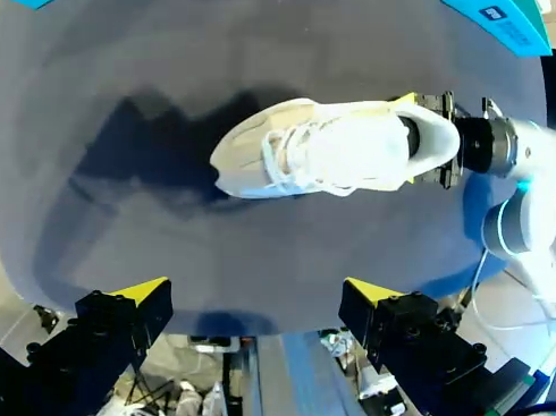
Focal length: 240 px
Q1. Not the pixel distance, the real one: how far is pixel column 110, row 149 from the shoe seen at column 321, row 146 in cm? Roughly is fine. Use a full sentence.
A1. Measured in 3D, the distance from pixel column 110, row 149 to the shoe seen at column 321, row 146 is 27 cm.

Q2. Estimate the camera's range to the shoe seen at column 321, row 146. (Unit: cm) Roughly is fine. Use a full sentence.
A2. The distance between the lens and the shoe seen at column 321, row 146 is 21 cm.

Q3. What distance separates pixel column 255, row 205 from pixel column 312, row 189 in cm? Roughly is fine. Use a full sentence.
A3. Pixel column 255, row 205 and pixel column 312, row 189 are 11 cm apart.

